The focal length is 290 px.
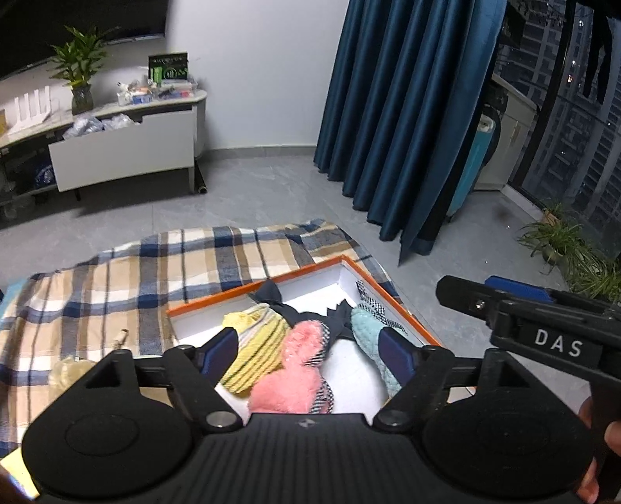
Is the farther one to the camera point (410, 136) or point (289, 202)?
point (289, 202)

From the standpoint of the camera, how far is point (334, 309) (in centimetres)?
35.9

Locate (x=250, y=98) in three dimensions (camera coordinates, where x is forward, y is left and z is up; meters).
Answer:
(1.407, 0.325, 0.836)

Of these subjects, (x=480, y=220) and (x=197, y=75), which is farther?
(x=480, y=220)

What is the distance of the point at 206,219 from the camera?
113.2cm

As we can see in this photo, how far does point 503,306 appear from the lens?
0.354ft

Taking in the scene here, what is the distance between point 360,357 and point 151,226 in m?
1.03

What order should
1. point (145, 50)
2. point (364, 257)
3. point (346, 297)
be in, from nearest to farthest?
point (346, 297), point (364, 257), point (145, 50)

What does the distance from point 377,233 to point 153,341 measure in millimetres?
1103

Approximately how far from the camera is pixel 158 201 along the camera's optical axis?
3.853 ft

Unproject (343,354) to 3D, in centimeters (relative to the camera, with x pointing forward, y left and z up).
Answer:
(30.7, -3.6, -11.3)

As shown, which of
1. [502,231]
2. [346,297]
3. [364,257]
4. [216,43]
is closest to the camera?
[346,297]

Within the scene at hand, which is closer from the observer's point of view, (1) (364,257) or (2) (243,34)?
(1) (364,257)

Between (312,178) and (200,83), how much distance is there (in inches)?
31.62

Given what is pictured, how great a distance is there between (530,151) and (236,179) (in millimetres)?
2370

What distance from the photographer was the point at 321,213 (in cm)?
130.0

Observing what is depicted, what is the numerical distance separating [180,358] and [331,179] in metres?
1.55

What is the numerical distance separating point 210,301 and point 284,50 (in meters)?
1.49

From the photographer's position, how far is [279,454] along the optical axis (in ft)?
0.15

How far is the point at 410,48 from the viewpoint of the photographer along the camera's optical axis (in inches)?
34.24

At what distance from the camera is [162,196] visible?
1205mm

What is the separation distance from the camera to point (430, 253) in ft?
3.98

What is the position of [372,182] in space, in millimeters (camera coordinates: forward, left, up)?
(1258, -275, 312)
